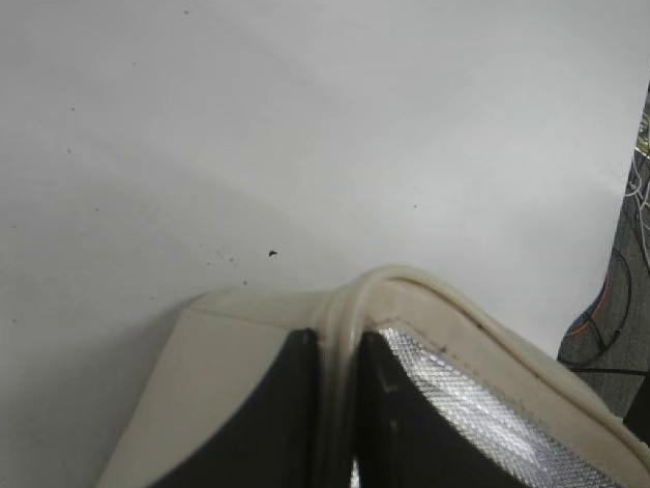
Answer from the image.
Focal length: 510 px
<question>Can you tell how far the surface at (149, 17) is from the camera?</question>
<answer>247 millimeters</answer>
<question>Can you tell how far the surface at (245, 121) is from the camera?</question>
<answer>262 millimeters</answer>
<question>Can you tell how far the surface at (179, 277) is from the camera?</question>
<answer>241 millimeters</answer>
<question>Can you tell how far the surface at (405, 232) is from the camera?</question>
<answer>295 millimeters</answer>
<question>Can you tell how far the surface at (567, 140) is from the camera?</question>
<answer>357 millimeters</answer>
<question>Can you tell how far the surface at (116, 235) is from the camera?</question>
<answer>232 millimeters</answer>
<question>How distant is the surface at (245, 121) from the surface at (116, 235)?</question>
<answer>86 millimeters</answer>
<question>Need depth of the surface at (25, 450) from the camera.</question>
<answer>210 millimeters</answer>
